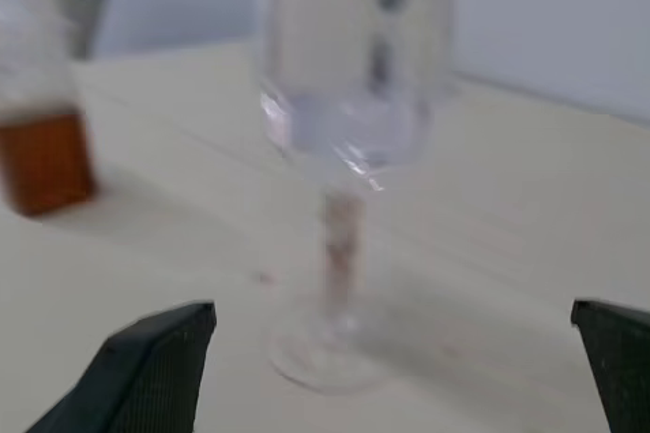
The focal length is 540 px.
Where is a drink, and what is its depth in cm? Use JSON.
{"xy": [40, 151], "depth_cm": 32.2}
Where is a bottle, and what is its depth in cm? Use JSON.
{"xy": [7, 36], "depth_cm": 28.4}
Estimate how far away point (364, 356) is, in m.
0.243
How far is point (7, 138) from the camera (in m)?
0.309
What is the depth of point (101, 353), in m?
0.073
